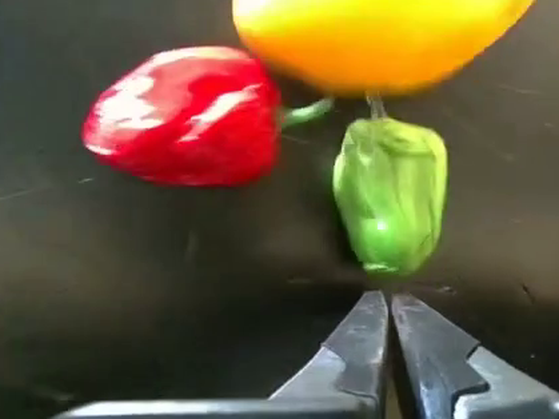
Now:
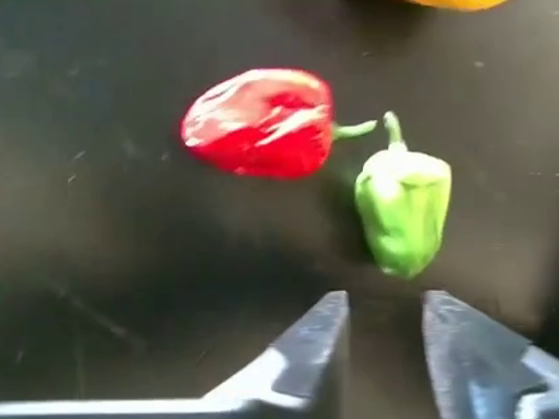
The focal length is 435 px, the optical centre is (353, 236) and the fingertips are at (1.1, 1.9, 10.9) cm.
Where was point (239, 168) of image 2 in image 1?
[169, 176]
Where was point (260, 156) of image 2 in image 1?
[191, 156]
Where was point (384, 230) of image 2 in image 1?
[370, 217]
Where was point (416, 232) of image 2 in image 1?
[408, 216]
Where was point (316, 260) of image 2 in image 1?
[304, 273]
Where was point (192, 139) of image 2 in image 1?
[98, 146]
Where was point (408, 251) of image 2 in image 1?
[402, 241]
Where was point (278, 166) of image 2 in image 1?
[218, 165]
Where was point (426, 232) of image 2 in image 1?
[419, 215]
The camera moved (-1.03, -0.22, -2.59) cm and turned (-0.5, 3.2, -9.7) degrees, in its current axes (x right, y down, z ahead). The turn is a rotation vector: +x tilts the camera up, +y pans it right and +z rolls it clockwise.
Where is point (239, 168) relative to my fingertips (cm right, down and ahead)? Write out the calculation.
Same point in image 1: (169, 176)
Lens distortion: small
With the camera's turn undone = (169, 176) rotated by (0.5, -3.2, 9.7) degrees = (153, 138)
Parallax in x = 153 - 239 = -86 px
Pixels from centre = 153 - 353 = -200 px
Depth = (focal length · move right - pixels from centre · move ahead) / parallax = (435 · (-1.03) - (-200) · (-2.59)) / (-86) = (-448.05 - 518) / (-86) = -966.05 / (-86) = 11.2 cm
Right of the camera = (x - centre x) · depth / focal length = (239 - 353) · 11.2 / 435 = -2.9 cm
Down from the camera = (y - centre y) · depth / focal length = (168 - 236) · 11.2 / 435 = -1.8 cm
Offset = (right, down, depth) - fingertips = (-2.9, -1.8, 11.2) - (1.1, 1.9, 10.9) = (-4.0, -3.7, 0.3) cm
Would the fingertips close on that exact spot? no
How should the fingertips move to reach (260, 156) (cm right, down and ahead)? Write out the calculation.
Same point in image 1: (191, 156)
Lens distortion: small
With the camera's turn undone = (191, 156) rotated by (0.5, -3.2, 9.7) degrees = (179, 121)
Parallax in x = 179 - 260 = -81 px
Pixels from centre = 179 - 353 = -174 px
Depth = (focal length · move right - pixels from centre · move ahead) / parallax = (435 · (-1.03) - (-174) · (-2.59)) / (-81) = (-448.05 - 450.66) / (-81) = -898.71 / (-81) = 11.1 cm
Right of the camera = (x - centre x) · depth / focal length = (260 - 353) · 11.1 / 435 = -2.4 cm
Down from the camera = (y - centre y) · depth / focal length = (156 - 236) · 11.1 / 435 = -2.0 cm
Offset = (right, down, depth) - fingertips = (-2.4, -2.0, 11.1) - (1.1, 1.9, 10.9) = (-3.5, -3.9, 0.2) cm
Would the fingertips close on that exact spot? no
